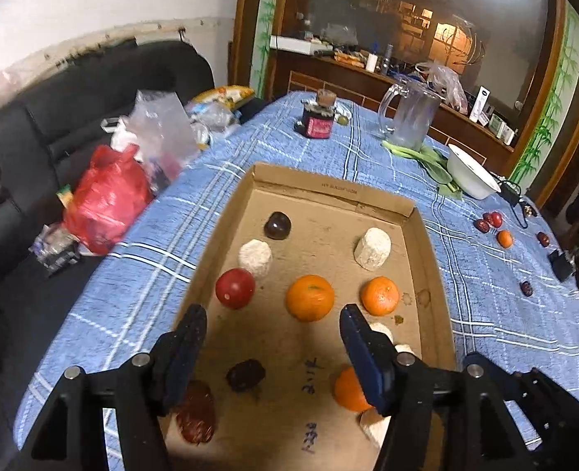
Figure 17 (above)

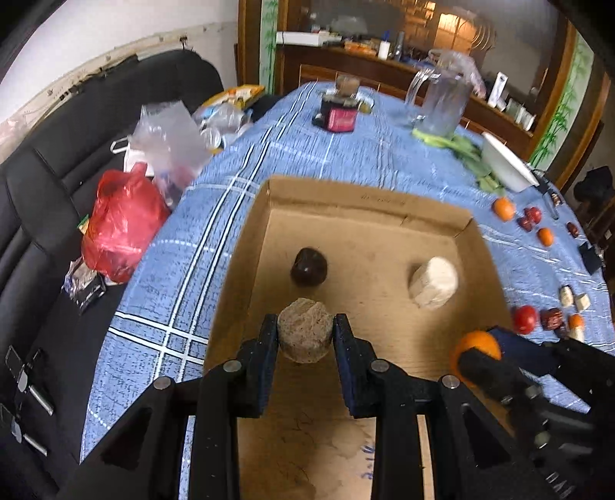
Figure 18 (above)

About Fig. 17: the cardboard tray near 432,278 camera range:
0.220 metres
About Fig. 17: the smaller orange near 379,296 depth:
0.195 metres
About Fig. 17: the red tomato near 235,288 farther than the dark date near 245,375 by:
0.030 metres
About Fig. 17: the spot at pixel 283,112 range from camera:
0.478 metres
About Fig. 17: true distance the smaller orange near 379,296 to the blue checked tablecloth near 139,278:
0.199 metres
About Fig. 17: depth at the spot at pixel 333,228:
0.275 metres
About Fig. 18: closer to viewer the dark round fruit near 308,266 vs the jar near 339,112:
The dark round fruit
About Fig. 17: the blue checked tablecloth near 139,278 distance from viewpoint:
0.182 metres
